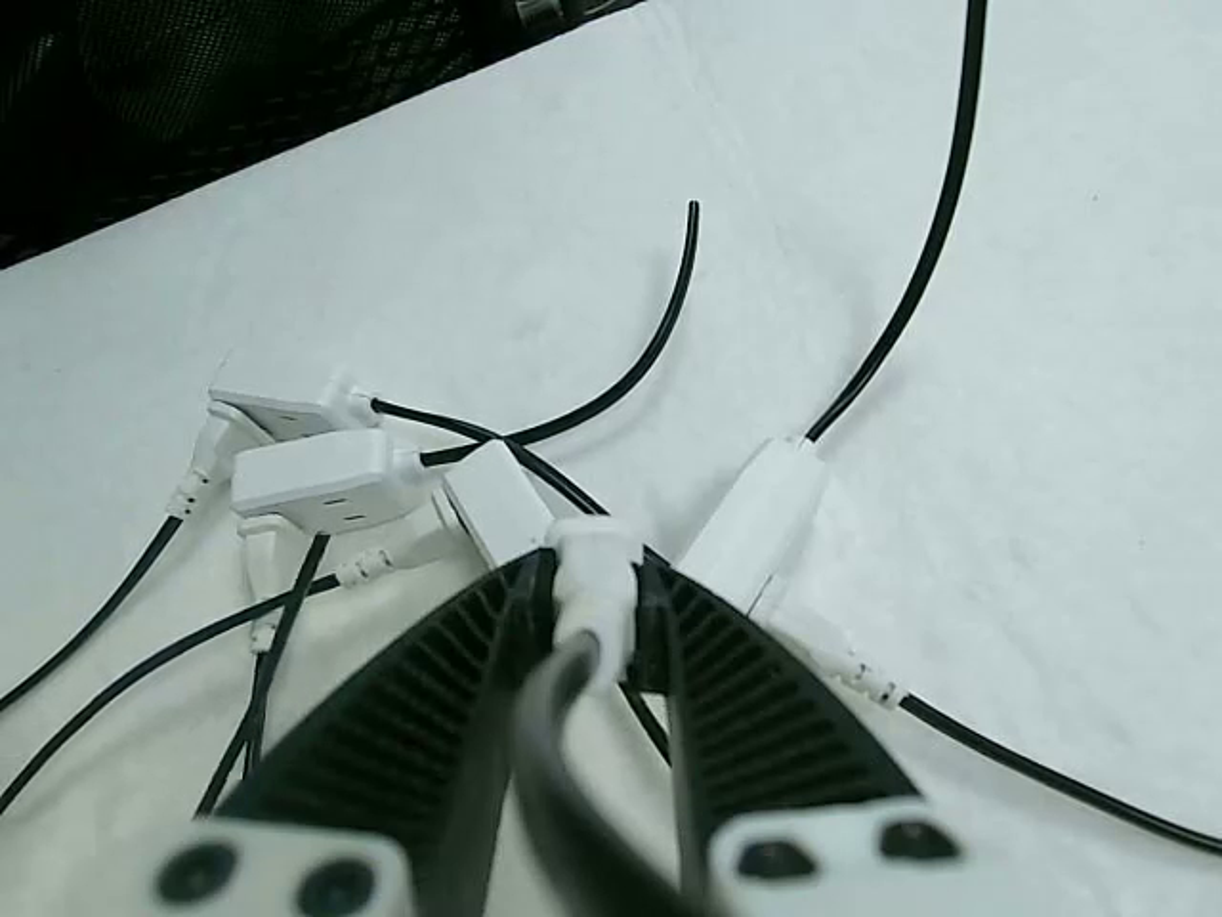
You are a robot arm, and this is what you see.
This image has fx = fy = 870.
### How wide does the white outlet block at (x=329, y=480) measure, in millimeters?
Maybe 30 mm.

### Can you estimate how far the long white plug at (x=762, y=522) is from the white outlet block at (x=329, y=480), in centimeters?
About 12.0 cm apart.

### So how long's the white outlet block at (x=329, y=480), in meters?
It's about 0.053 m long.

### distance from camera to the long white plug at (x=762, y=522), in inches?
The long white plug at (x=762, y=522) sits about 8.3 in away.

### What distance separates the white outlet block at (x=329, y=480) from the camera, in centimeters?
The camera is 24.4 cm from the white outlet block at (x=329, y=480).

